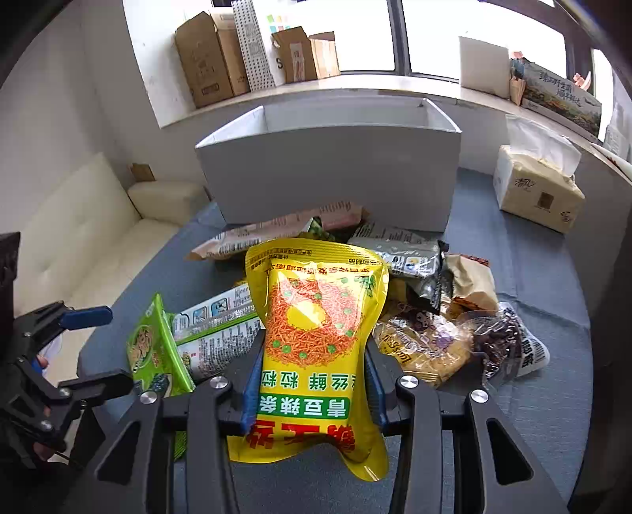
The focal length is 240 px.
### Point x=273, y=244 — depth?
Estimated at 5.0 inches.

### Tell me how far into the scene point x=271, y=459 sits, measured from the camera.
3.1 inches or so.

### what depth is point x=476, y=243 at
Maybe 9.0 inches.

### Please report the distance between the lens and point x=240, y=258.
That's 10.5 inches.

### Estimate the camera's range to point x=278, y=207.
About 11.0 inches.

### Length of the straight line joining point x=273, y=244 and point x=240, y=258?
It's about 6.1 inches.

